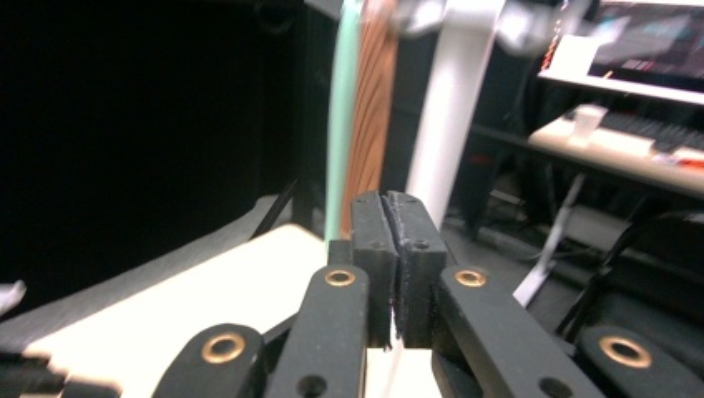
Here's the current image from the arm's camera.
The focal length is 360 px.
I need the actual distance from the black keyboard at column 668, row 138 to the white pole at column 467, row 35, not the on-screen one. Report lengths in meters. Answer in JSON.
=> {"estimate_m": 1.359}
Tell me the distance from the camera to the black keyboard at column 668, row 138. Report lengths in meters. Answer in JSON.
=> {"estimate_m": 1.100}
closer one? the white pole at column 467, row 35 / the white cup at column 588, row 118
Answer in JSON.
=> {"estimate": "white pole"}
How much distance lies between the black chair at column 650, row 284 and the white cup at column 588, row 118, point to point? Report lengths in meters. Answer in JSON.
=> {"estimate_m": 0.484}
